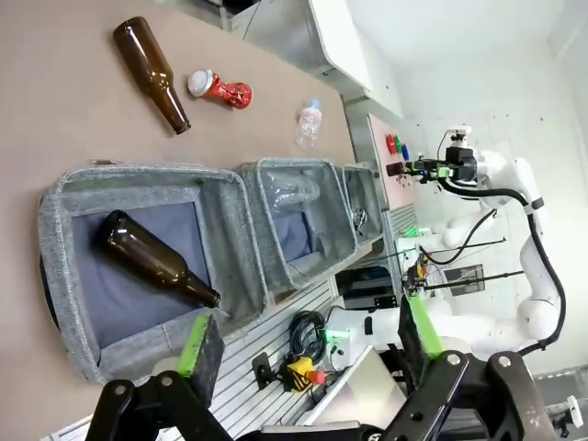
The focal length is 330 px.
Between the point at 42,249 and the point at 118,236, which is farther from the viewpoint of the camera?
the point at 118,236

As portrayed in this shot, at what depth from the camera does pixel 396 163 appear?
81.48 inches

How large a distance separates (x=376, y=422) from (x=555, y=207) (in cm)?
296.0

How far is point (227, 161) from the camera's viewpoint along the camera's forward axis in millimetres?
584

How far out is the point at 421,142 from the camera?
3.286 meters

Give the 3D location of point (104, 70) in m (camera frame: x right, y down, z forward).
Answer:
(-0.264, -0.216, 0.376)

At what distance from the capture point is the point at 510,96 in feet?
8.929

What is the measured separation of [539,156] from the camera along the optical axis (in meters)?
2.666

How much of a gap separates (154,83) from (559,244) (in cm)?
368.6

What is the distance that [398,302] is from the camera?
78.85 inches

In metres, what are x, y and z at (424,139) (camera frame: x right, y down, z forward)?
(1.384, -0.912, 3.262)

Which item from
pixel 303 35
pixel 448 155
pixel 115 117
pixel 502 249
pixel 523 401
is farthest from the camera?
pixel 502 249

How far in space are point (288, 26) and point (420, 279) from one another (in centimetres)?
194.2

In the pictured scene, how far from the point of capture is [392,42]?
2416mm

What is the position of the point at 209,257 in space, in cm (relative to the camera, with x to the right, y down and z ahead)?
(-13.0, 5.0, 50.3)

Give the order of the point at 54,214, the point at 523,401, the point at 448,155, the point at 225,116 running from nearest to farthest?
the point at 523,401
the point at 54,214
the point at 225,116
the point at 448,155

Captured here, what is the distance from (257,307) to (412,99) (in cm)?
338.6

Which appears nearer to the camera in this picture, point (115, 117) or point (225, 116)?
point (115, 117)

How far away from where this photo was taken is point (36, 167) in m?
0.291

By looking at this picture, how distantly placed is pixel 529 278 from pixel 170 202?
0.914 metres

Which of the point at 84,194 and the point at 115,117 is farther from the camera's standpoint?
the point at 115,117

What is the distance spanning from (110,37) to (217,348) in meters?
0.476

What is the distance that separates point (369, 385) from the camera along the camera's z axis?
109.6cm
